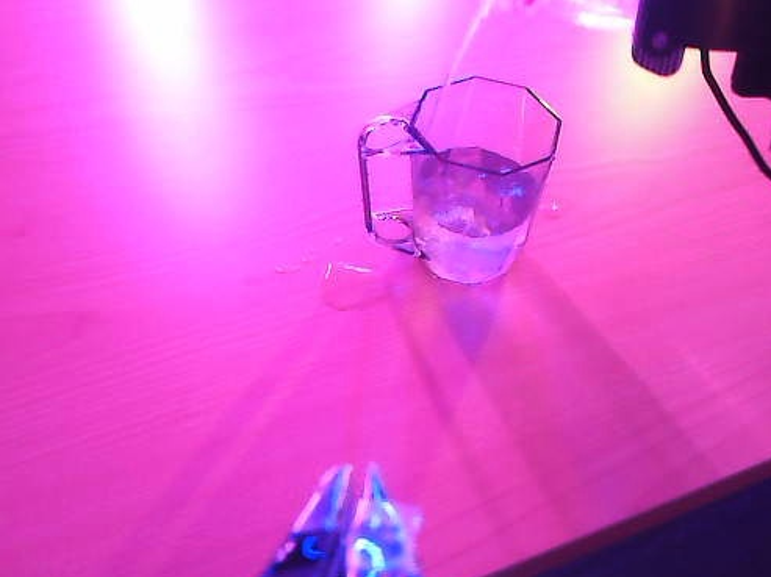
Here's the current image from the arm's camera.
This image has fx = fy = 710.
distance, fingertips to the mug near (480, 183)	11 inches
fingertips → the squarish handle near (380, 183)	16 inches
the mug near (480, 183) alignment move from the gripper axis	right by 1 inch; down by 3 inches
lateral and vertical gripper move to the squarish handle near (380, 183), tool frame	left by 1 inch, down by 5 inches
